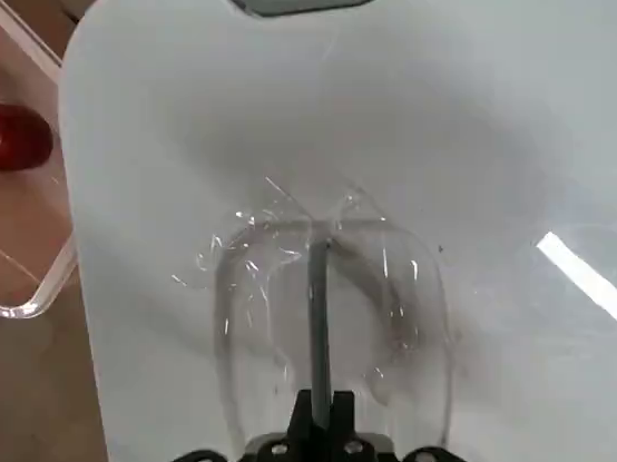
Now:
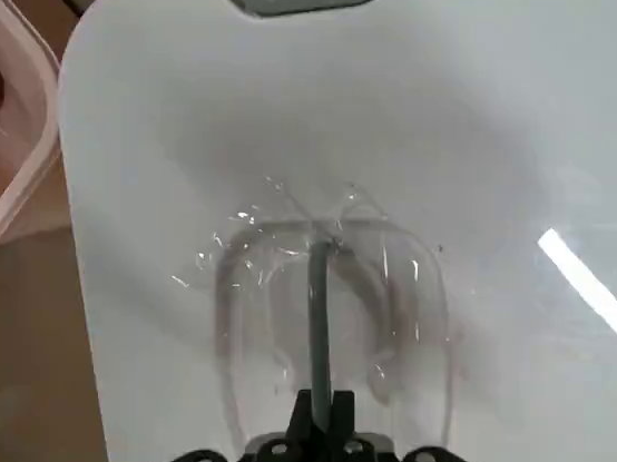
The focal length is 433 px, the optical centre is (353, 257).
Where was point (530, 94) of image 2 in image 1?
out of view
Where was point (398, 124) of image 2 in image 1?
[474, 157]
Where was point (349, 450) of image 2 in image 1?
on the gripper
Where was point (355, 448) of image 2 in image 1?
on the gripper
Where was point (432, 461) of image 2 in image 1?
on the gripper
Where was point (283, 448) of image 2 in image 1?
on the gripper
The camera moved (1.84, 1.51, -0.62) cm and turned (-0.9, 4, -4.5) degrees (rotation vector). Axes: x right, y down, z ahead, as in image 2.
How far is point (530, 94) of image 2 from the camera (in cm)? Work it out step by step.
In image 1: out of view, so can't triangulate
Depth by eye ≈ 15.5 cm
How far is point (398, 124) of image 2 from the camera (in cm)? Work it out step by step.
In image 1: (474, 157)
Lens distortion: small
Corrected for the turn = (474, 157) rotated by (0.9, -4, 4.5) degrees = (450, 160)
Parallax in x = 450 - 398 = 52 px
Pixels from centre = 450 - 353 = 97 px
Depth = (focal length × move right - pixels from centre × move ahead) / parallax = (433 × 1.84 - 97 × (-0.62)) / 52 = (796.72 - (-60.14)) / 52 = 856.86 / 52 = 16.5 cm
